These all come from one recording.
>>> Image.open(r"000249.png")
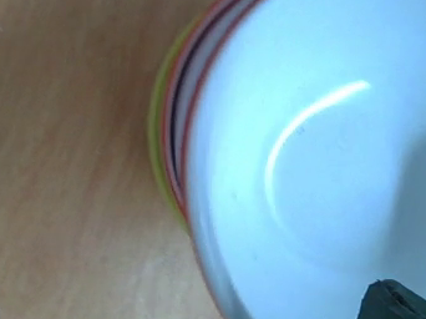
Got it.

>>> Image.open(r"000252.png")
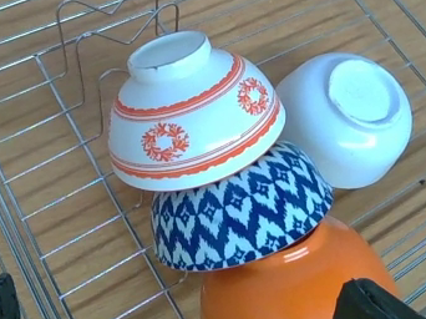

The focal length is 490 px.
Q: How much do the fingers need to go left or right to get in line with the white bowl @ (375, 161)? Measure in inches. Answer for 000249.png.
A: 2.5 inches to the right.
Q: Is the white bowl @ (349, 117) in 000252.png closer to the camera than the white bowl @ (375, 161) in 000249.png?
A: No.
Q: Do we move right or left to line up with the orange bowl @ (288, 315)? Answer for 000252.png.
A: Right.
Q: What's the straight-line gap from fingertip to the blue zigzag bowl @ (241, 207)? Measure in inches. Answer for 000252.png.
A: 6.5 inches.
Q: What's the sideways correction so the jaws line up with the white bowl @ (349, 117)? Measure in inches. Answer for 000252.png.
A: 4.7 inches to the right.
